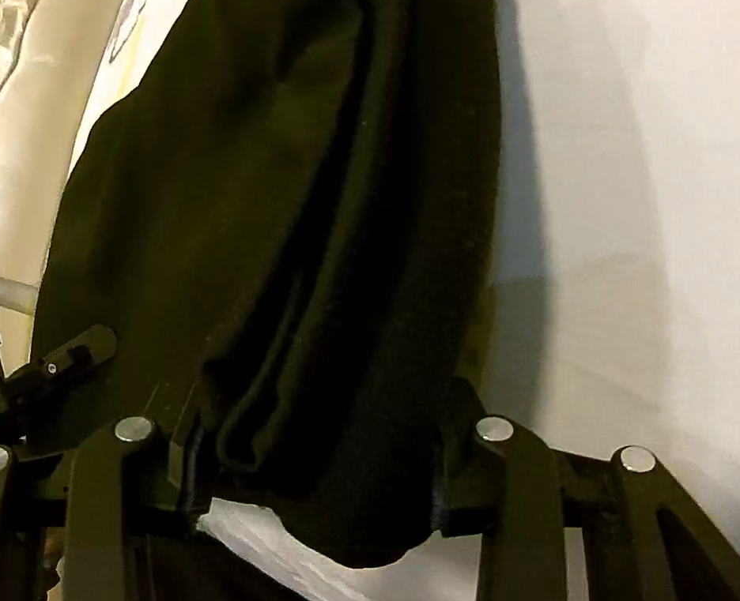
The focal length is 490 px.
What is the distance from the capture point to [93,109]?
91.4 centimetres

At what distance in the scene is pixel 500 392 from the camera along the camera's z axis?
112 millimetres

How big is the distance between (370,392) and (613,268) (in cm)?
5.7

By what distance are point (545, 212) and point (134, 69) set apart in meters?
0.733

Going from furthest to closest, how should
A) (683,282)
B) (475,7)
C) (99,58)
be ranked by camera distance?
(99,58), (475,7), (683,282)

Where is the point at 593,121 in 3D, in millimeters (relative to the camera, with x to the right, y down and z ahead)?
(54, -40, 101)

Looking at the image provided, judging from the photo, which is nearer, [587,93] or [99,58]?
[587,93]

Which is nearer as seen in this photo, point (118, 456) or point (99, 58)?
point (118, 456)

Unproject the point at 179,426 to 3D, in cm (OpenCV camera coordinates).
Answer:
(-3.3, 2.3, 8.0)

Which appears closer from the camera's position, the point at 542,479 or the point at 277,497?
the point at 542,479

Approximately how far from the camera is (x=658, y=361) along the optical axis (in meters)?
0.084

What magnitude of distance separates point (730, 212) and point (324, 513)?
9.7 cm

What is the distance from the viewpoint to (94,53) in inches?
41.13

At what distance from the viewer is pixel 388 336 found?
0.090 meters

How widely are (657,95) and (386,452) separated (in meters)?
0.094

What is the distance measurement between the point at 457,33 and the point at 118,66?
0.931m

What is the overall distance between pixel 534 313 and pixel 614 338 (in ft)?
0.070

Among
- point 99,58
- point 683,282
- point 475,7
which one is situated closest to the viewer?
point 683,282

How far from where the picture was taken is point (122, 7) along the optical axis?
1036mm

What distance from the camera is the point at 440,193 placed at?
9.4cm

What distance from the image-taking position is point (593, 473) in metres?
0.076

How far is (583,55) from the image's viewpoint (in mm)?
103

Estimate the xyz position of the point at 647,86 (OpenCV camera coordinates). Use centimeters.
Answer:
(6.5, -4.5, 9.0)
